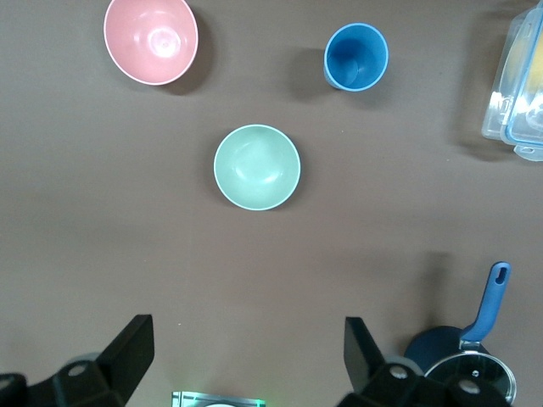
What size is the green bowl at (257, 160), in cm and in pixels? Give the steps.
Actual size ≈ 13.7 cm
Edge pixels: (214, 167), (299, 167)
Size in the image = 299 − 214 = 85 px
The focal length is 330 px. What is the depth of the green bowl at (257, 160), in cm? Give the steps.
Distance from the camera = focal length × actual size ÷ size in the image = 330 × 13.7 ÷ 85 = 53.2 cm
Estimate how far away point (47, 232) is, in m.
0.599
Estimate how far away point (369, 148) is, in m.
0.555
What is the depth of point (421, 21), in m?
0.506
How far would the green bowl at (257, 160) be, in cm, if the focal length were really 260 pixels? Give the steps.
Distance from the camera = focal length × actual size ÷ size in the image = 260 × 13.7 ÷ 85 = 41.9 cm
